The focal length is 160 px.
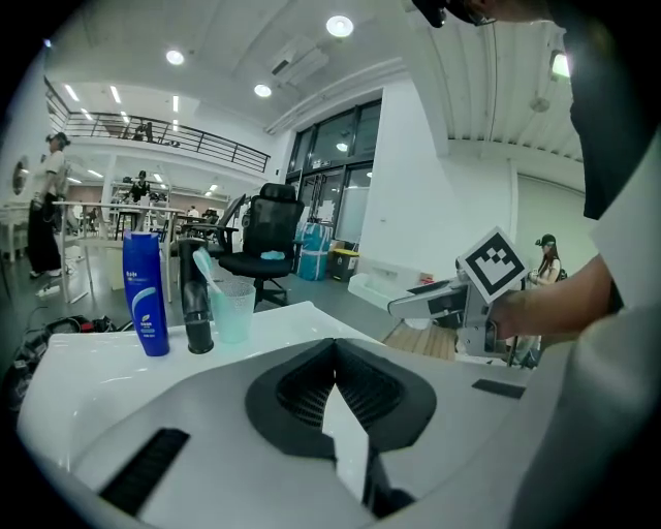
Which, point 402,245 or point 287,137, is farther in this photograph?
point 287,137

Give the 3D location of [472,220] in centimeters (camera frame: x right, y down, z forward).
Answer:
(195.7, -59.3, 169.3)

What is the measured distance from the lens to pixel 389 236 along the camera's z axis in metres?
2.480

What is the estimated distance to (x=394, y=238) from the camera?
2.435m

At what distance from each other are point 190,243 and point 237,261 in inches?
36.48

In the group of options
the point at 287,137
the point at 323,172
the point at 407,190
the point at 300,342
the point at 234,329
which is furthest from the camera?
the point at 287,137

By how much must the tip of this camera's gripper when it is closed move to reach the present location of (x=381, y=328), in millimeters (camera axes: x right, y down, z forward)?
(459, 556, 1253)

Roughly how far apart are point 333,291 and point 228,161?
16.358 ft

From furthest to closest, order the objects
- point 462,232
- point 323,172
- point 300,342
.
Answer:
1. point 323,172
2. point 462,232
3. point 300,342

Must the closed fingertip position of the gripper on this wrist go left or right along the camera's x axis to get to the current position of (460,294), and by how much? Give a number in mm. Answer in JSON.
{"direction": "right", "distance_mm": 149}

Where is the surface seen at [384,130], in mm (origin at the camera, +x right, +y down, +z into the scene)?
(1036, -2598, 2421)

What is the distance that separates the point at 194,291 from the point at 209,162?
5498mm

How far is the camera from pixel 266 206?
134.1 centimetres

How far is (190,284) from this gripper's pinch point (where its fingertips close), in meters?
0.194

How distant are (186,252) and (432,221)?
2.613 metres

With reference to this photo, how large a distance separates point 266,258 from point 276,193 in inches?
25.73

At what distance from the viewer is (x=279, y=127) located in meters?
4.288

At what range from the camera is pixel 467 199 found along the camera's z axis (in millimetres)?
1715

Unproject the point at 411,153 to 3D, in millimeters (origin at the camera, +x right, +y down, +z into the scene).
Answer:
(1361, -1876, 2166)

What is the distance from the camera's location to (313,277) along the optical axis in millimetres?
2392

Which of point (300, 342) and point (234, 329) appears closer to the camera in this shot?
point (234, 329)

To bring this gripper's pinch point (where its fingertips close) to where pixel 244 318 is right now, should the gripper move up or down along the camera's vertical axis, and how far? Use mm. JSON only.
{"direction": "down", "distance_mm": 41}

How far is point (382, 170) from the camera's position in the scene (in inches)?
98.98

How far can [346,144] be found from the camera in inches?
134.48

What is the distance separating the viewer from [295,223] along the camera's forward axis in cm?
138.0

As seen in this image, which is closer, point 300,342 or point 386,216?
point 300,342

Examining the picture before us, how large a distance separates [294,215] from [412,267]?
1.876m
